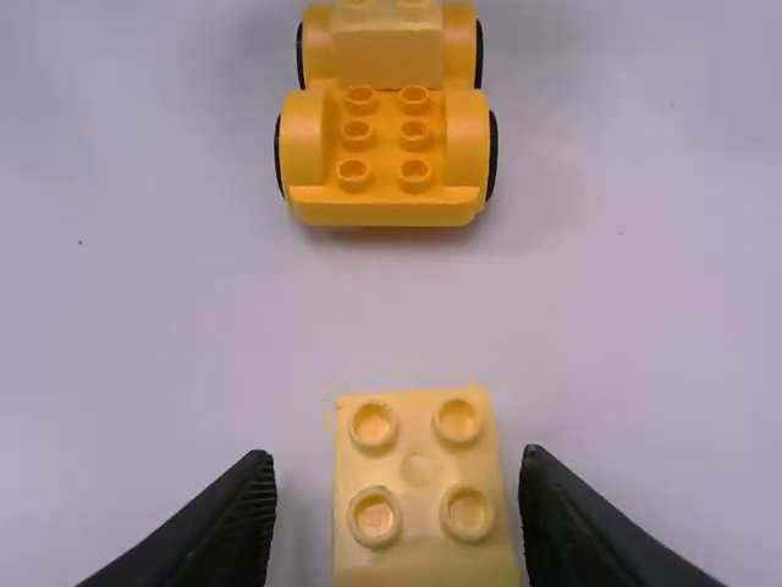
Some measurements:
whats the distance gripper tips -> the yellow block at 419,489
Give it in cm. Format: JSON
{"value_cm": 1.0}
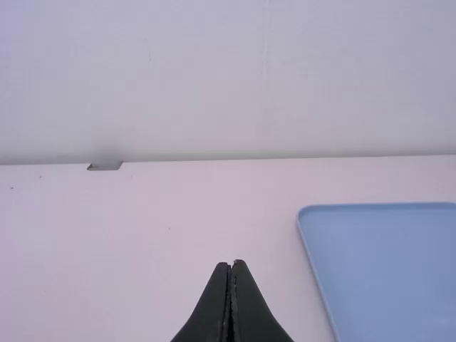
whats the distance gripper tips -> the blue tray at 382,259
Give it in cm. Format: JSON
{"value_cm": 32.2}
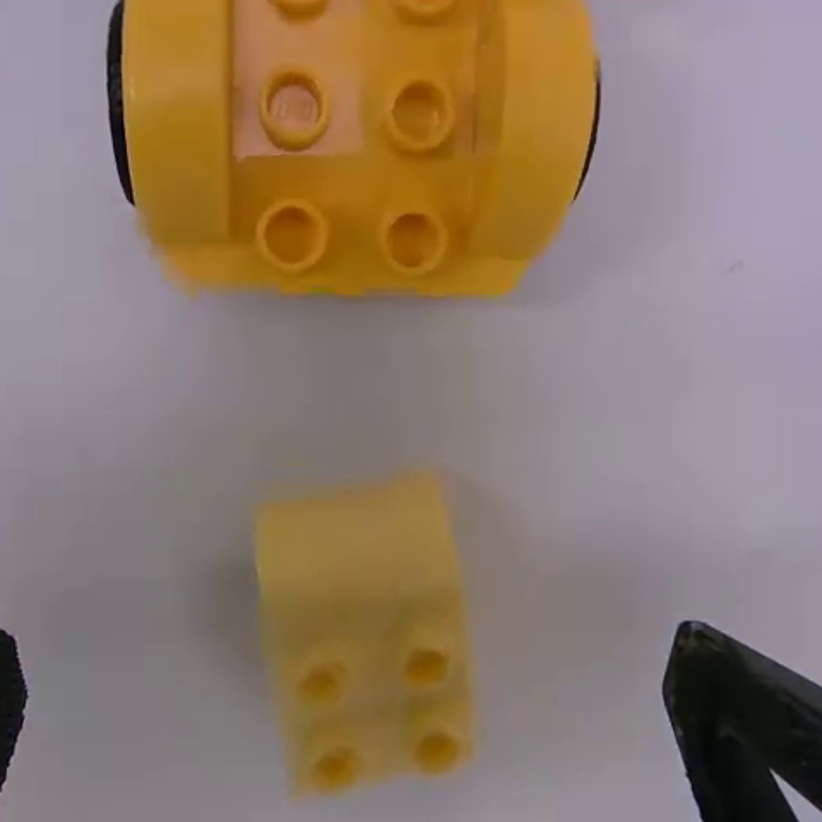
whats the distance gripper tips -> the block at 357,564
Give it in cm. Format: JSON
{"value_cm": 1.5}
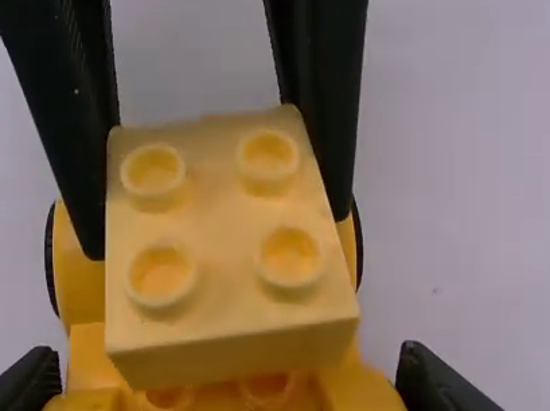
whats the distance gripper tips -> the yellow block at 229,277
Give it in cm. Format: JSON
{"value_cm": 3.2}
